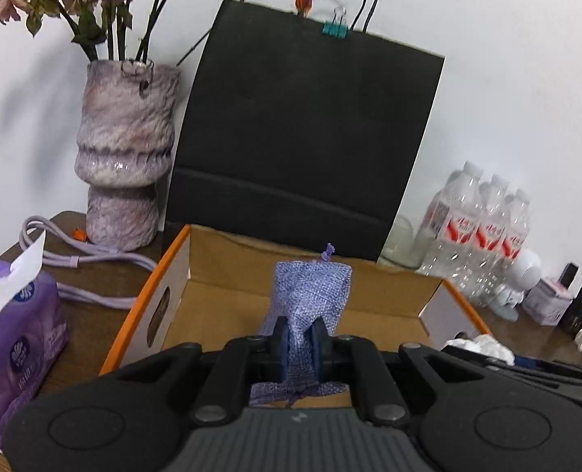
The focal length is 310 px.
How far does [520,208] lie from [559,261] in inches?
10.38

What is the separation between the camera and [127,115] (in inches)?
10.97

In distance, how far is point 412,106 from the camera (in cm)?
28.1

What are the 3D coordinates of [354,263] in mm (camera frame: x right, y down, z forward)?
(72, 31, 343)

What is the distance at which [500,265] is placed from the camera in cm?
43.7

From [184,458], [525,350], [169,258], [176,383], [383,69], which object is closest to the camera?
[184,458]

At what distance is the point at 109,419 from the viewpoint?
0.05 meters

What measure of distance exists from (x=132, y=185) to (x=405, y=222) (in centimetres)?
39.4

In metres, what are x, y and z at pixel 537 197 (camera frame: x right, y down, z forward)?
(0.466, -0.079, 0.437)

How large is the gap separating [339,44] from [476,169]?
270mm

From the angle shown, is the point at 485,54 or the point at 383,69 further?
the point at 485,54

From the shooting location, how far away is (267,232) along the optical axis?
0.34m

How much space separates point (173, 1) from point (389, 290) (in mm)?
505

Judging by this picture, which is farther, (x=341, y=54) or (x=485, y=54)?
(x=485, y=54)

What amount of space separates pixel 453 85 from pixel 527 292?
473 millimetres

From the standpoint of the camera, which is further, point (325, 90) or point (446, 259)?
point (446, 259)

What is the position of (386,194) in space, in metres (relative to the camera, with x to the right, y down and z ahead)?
(0.103, -0.046, 0.319)

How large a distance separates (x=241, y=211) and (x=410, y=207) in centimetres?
27.4

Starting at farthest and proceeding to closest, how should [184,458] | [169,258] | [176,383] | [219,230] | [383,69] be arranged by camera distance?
[219,230] → [383,69] → [169,258] → [176,383] → [184,458]

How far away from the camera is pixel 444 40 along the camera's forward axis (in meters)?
0.34

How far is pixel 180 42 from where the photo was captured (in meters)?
0.35

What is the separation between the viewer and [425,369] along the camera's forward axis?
74mm

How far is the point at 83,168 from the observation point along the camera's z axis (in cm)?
29.4
